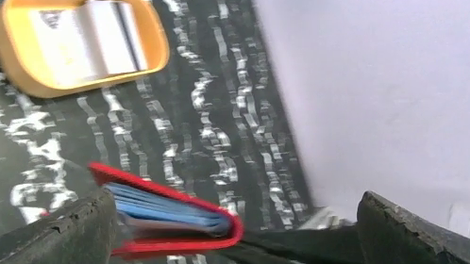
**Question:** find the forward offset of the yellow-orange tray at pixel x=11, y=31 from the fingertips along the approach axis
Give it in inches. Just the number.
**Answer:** 8.8

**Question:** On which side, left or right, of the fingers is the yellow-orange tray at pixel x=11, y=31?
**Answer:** left

